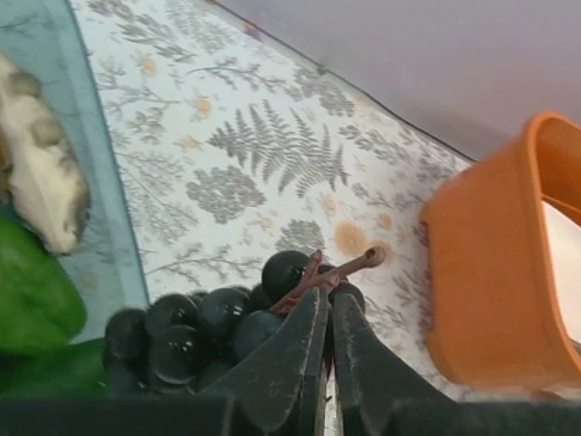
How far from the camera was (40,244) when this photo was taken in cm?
33.4

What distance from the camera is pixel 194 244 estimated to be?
0.46m

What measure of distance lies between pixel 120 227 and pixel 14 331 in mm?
84

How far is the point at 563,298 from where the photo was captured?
56.6cm

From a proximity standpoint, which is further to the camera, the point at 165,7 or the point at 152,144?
the point at 165,7

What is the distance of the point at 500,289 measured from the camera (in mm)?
478

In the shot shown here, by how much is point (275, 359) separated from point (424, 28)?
1.796 ft

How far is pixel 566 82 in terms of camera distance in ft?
1.98

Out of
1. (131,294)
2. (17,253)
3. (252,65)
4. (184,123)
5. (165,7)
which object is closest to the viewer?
(17,253)

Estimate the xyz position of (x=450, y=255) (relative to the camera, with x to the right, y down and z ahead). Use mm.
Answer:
(165, 38, 554)

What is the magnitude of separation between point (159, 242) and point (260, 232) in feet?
0.31

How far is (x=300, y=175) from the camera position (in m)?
0.55

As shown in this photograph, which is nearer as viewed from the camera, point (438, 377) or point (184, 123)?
point (184, 123)

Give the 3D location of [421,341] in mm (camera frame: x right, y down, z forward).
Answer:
(136, 128, 562)

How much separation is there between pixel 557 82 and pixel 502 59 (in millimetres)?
74

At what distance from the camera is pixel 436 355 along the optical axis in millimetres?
551

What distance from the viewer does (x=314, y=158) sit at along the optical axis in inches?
22.40

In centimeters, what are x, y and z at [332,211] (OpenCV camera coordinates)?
(4.3, -0.6, 55.8)

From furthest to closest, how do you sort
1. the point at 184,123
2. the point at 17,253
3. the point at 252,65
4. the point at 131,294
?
the point at 252,65 → the point at 184,123 → the point at 131,294 → the point at 17,253

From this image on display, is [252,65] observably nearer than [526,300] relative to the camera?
No

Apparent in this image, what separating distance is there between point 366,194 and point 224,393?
522 mm

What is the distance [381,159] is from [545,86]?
0.21 m

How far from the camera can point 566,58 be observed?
57.3cm
